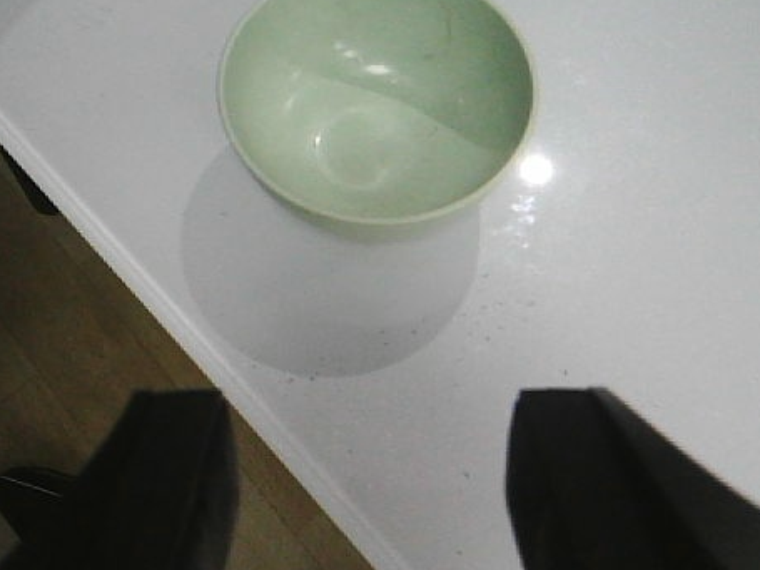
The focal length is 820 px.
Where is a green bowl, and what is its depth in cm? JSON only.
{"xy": [378, 91], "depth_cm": 38.9}
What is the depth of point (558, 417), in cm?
10.4
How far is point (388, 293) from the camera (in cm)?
36.4
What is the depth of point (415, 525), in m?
0.32
